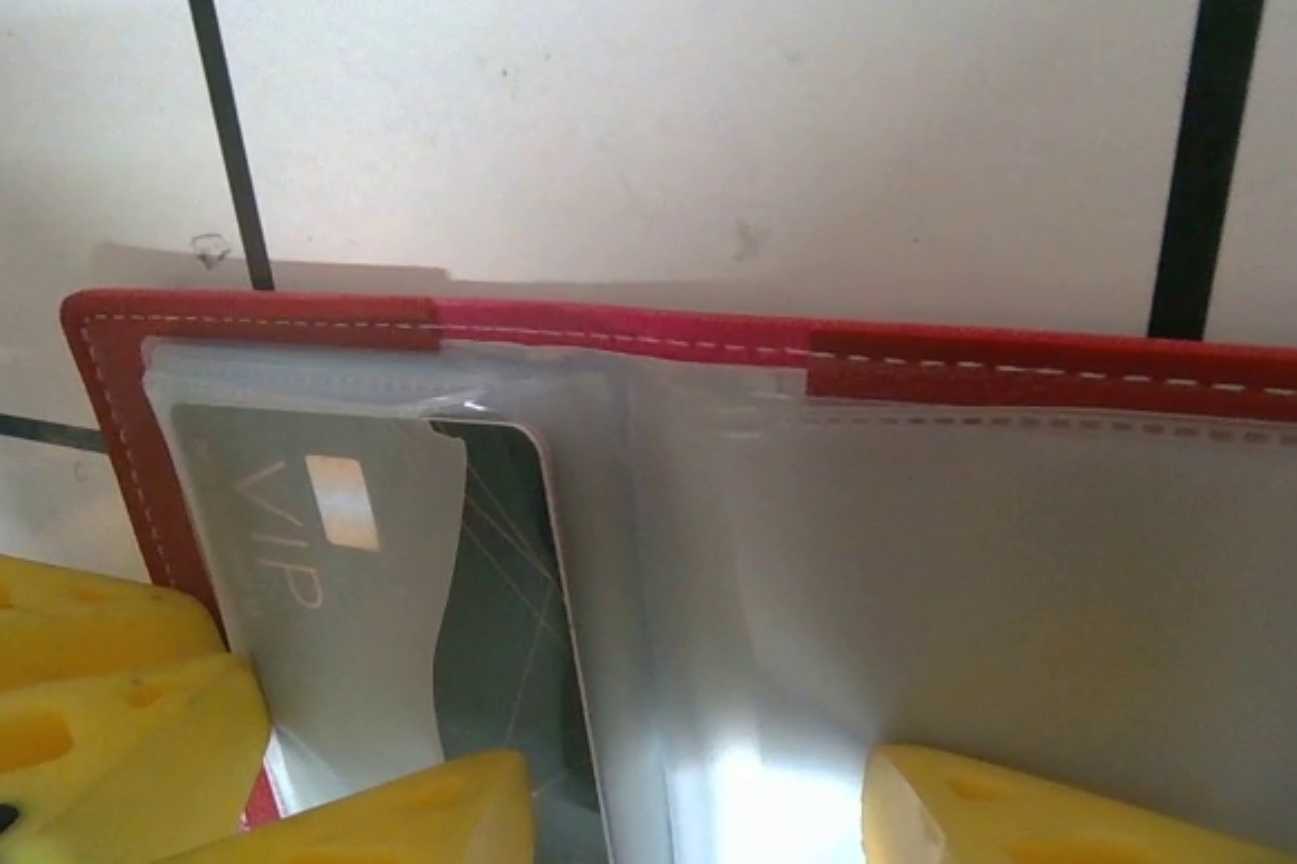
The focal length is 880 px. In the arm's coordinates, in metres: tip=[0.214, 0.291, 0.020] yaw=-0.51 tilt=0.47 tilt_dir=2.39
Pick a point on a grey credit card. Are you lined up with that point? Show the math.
Grey credit card: pixel (382, 559)
Spot straight below the gripper: (721, 766)
Gap right in the picture: about -0.039 m
Gap up in the picture: about 0.021 m
Picture right, in the arm's axes = (cos(yaw), sin(yaw)) = (cos(-0.51), sin(-0.51)) = (0.873, -0.488)
Picture up, in the arm's axes = (-sin(yaw), cos(yaw)) = (0.488, 0.873)
Move = gap right * picture right + gap up * picture up = -0.039 * (0.873, -0.488) + 0.021 * (0.488, 0.873) = (-0.024, 0.037) m
New position = tip + move = (0.214, 0.291) + (-0.024, 0.037) = (0.190, 0.328) m
Length of the move = sqrt((-0.024)^2 + 0.037^2) = 0.044 m
Lined up (within 0.02 m)? 0.044 >= 0.02, so no
